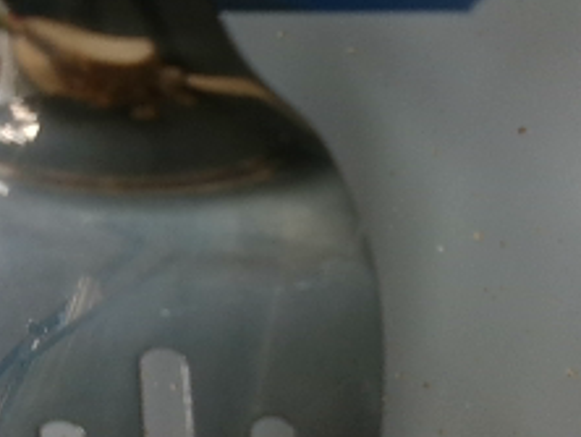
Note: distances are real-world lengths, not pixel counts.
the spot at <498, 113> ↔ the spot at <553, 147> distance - 0.5 in
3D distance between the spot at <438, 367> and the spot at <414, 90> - 2.1 in
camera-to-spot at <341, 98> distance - 5.6 in
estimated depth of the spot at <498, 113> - 5.8 in
